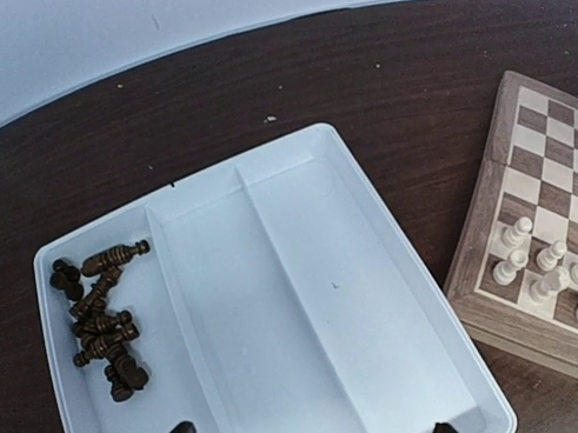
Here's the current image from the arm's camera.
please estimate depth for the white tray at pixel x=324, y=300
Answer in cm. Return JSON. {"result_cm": 28}
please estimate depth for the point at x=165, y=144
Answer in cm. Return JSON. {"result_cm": 38}
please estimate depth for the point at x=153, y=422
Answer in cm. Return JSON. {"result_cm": 25}
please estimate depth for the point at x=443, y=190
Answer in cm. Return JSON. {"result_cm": 32}
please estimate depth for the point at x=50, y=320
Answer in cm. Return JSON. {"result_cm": 26}
